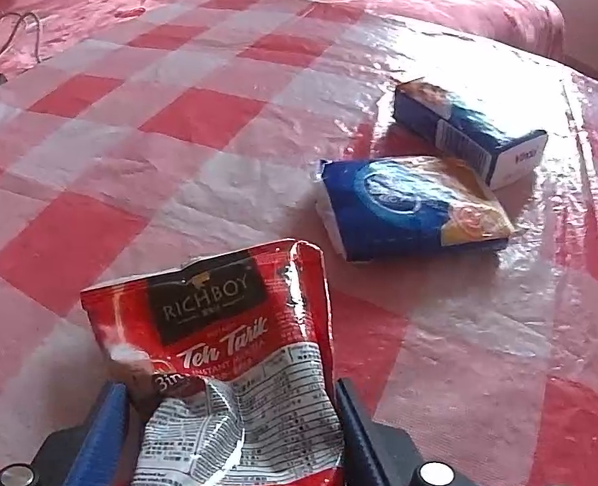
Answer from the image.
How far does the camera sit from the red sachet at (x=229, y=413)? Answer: roughly 0.105 m
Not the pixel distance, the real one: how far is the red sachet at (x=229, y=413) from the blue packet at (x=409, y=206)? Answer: roughly 0.103 m
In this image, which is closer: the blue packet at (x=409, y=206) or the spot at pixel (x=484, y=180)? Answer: the blue packet at (x=409, y=206)
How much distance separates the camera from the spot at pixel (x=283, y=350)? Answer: roughly 0.116 m
